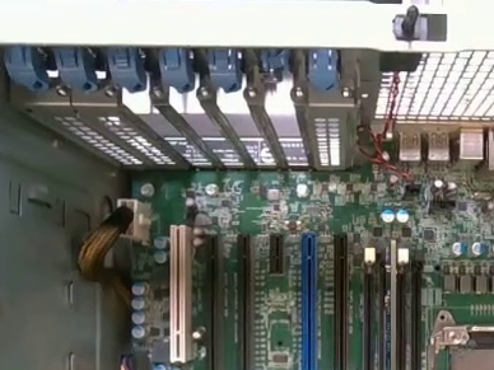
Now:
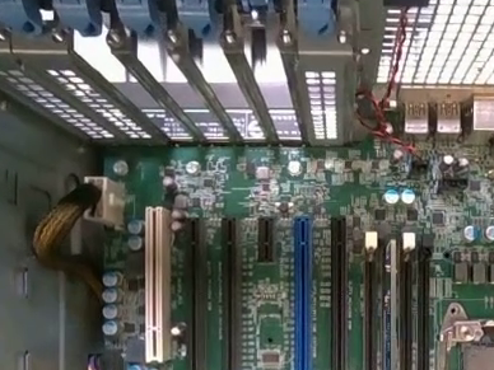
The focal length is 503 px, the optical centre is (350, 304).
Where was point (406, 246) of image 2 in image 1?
[401, 260]
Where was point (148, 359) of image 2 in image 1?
[172, 359]
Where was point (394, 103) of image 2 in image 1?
[390, 135]
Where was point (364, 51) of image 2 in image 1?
[364, 96]
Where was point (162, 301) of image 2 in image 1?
[185, 309]
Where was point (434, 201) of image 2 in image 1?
[426, 220]
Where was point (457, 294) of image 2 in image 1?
[446, 302]
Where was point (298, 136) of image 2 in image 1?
[305, 162]
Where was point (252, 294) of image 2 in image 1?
[264, 302]
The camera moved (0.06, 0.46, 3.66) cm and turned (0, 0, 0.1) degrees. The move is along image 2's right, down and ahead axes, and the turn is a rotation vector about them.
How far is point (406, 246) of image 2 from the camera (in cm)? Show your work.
Same point in image 1: (401, 260)
Lens distortion: small
Corrected for the turn = (401, 260) rotated by (0, 0, -0.1) degrees = (401, 260)
Disparity in y = 260 − 246 = 14 px
Pixels from centre = 260 − 304 = -44 px
Depth = (focal length × move down − pixels from centre × move ahead) / disparity = (503 × 0.46 − (-44) × 3.66) / 14 = (231.38 − (-161.04)) / 14 = 392.42 / 14 = 28.0 cm
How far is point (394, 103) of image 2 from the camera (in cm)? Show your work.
Same point in image 1: (390, 135)
Lens distortion: small
Corrected for the turn = (390, 135) rotated by (0, 0, -0.1) degrees = (390, 135)
Disparity in y = 135 − 103 = 32 px
Pixels from centre = 135 − 304 = -169 px
Depth = (focal length × move down − pixels from centre × move ahead) / disparity = (503 × 0.46 − (-169) × 3.66) / 32 = (231.38 − (-618.54)) / 32 = 849.92 / 32 = 26.6 cm
